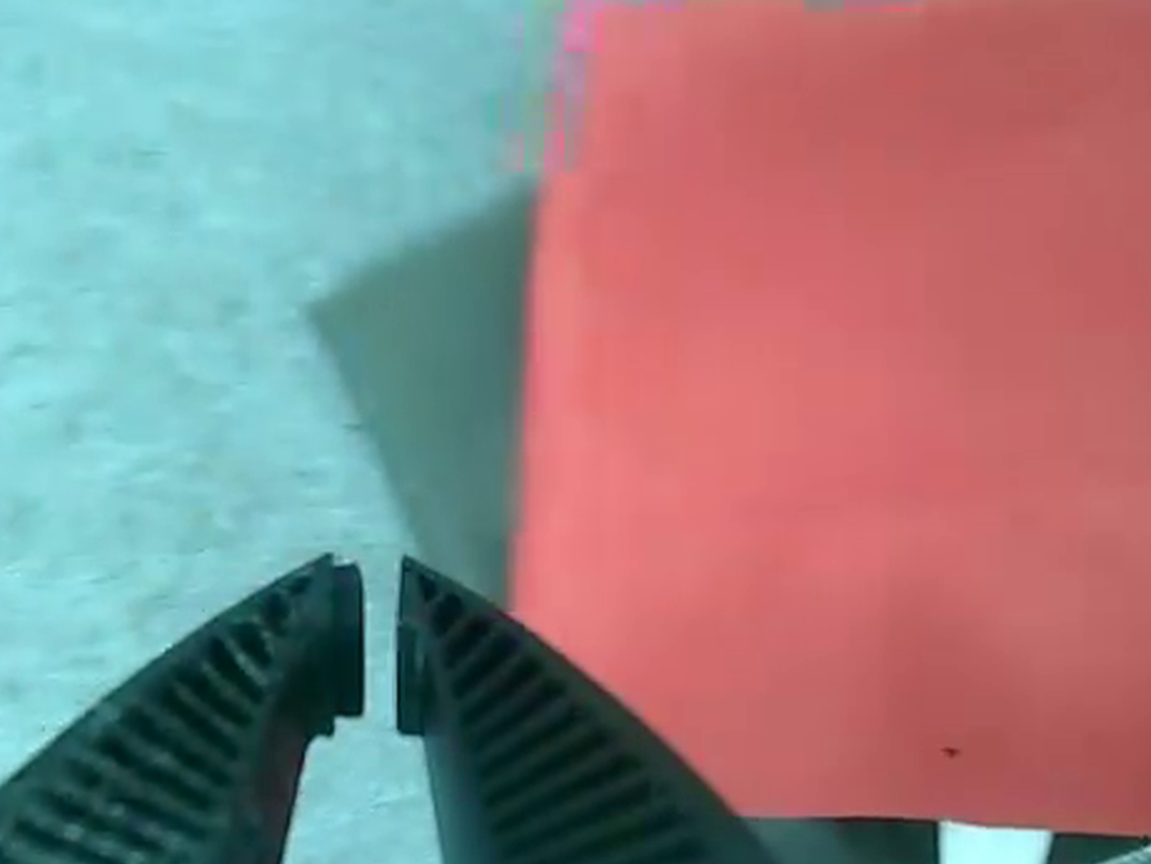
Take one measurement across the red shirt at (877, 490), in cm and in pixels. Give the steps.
Physical span ~ 13.1 cm
Endpoints: (877, 3), (877, 815)
Span in the image = 815 - 3 = 812 px
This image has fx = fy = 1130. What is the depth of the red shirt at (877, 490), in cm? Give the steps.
Distance from the camera = focal length * physical span / span in the image = 1130 * 13.1 / 812 = 18.2 cm
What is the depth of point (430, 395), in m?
0.22
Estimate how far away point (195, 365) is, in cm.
24.0
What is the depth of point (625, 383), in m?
0.19
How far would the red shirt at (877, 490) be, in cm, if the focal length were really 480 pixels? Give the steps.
Distance from the camera = focal length * physical span / span in the image = 480 * 13.1 / 812 = 7.7 cm
